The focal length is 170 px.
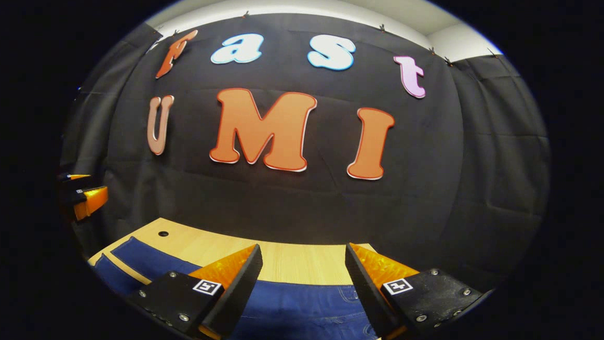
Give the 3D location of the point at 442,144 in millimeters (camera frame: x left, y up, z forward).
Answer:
(-712, 150, 611)

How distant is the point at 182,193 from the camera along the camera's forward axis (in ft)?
1.869

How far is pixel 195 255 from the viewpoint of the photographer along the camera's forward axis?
17.18 inches

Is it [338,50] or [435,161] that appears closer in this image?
[338,50]

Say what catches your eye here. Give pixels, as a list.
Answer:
- jeans [300, 310]
- legs [139, 262]

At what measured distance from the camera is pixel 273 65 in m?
0.484

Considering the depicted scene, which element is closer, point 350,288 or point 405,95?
point 350,288

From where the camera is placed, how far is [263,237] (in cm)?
65.4

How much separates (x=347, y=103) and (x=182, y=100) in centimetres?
63.4

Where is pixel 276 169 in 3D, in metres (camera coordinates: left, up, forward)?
(0.089, 0.003, 0.562)

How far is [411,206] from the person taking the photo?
26.33 inches

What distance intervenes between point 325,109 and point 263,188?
38.6 cm

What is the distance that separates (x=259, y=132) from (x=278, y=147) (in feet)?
0.277

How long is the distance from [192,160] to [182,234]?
384 millimetres

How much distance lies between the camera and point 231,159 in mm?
536

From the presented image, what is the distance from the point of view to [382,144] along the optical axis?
0.584 m

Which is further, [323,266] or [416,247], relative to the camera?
[416,247]

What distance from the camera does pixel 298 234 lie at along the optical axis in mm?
661
